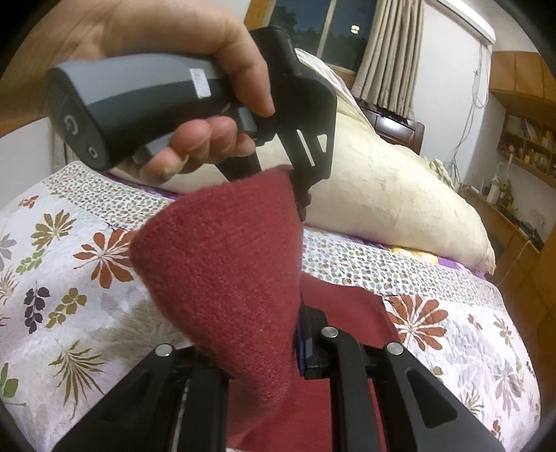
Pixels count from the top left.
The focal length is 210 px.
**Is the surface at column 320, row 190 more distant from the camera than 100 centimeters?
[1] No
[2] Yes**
1

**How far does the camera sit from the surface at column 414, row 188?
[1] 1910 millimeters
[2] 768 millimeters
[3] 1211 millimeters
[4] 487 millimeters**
4

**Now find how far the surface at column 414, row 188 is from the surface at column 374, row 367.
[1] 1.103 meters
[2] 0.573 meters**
2

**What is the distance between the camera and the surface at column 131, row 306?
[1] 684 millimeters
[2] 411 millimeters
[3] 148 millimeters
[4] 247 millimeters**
4

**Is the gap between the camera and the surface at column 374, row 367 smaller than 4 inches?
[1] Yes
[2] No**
1

